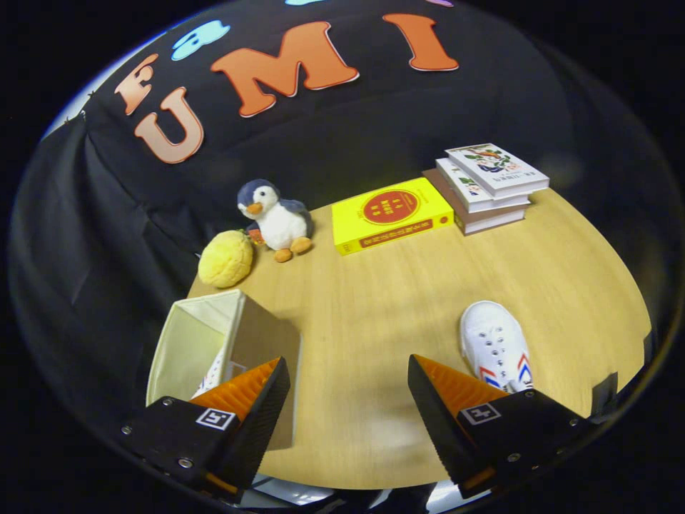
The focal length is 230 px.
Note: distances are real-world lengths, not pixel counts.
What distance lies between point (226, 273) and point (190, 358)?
0.886 ft

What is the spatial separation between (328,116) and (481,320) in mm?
679

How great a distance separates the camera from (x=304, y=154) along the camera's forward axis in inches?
26.24

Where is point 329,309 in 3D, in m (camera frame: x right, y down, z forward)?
(-0.025, 0.113, 0.428)

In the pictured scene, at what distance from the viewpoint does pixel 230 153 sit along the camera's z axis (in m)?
0.657

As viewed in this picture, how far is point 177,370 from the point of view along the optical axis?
0.296 meters

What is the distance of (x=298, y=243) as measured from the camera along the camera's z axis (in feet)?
1.835

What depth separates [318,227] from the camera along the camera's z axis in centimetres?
65.6

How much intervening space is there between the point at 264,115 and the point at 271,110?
2.9cm

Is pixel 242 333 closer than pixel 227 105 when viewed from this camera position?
Yes

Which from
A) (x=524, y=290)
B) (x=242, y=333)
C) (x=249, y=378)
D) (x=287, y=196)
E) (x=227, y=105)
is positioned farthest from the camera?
(x=287, y=196)

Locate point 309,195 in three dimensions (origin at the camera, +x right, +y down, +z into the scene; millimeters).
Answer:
(-115, -243, 781)

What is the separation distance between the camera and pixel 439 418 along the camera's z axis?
7.1 cm

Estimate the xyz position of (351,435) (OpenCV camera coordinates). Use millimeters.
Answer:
(11, 283, 232)

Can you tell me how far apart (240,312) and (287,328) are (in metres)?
0.115

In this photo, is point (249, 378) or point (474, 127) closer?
point (249, 378)

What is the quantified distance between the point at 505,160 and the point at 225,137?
82.1 cm

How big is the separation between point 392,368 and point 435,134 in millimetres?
707

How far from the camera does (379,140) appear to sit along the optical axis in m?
0.619

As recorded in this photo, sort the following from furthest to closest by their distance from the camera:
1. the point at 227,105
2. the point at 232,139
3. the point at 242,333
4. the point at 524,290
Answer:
the point at 232,139, the point at 227,105, the point at 524,290, the point at 242,333

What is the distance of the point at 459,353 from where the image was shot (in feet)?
0.902

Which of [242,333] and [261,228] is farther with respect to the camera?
[261,228]

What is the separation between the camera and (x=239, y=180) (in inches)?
29.20
